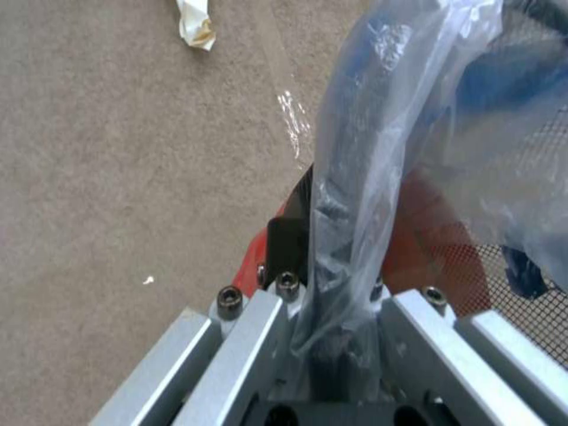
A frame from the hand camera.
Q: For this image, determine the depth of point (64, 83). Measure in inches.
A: About 18.9 in
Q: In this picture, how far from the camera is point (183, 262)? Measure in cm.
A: About 40.6 cm
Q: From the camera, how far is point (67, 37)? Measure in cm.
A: About 51.3 cm
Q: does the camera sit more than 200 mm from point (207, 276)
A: Yes
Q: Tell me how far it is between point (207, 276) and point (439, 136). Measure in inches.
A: About 13.2 in
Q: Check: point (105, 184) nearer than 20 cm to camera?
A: No
